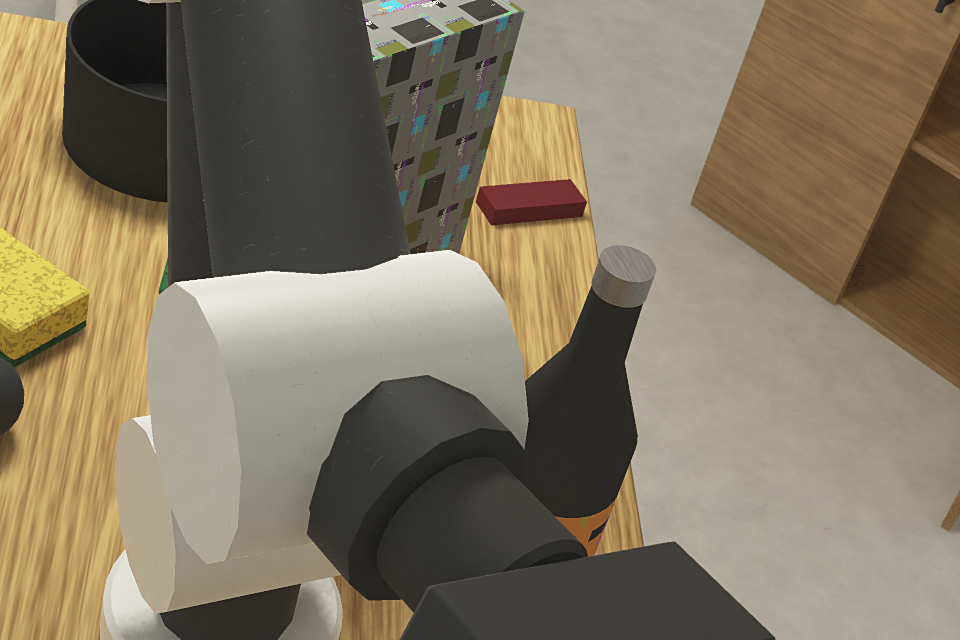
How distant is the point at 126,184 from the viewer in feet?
4.266

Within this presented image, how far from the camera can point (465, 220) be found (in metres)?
1.220

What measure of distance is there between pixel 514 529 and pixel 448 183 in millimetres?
622

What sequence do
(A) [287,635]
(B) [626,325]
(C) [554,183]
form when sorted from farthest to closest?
(C) [554,183] → (A) [287,635] → (B) [626,325]

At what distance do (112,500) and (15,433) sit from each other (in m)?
0.084

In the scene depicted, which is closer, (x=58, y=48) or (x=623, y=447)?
(x=623, y=447)

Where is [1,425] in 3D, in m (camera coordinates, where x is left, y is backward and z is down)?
(0.301, -1.056, 0.066)

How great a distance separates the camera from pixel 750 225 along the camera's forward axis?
8.791ft

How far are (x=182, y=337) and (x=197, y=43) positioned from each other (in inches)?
6.32

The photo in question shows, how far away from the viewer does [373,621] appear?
1.037 metres

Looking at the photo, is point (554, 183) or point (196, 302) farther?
point (554, 183)

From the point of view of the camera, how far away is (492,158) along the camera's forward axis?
1.457 m

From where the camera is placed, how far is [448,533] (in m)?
0.576

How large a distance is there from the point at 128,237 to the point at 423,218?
0.244 metres

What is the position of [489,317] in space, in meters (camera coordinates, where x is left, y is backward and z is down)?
(-0.004, -0.634, -0.001)

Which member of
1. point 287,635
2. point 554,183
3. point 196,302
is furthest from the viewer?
point 554,183

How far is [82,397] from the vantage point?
3.701ft

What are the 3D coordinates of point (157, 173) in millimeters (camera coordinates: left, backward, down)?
(248, -1290, -113)

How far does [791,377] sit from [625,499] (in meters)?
1.343

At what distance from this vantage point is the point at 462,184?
3.892 ft

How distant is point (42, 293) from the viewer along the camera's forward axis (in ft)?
3.763

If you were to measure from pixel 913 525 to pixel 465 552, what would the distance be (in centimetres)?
181.5
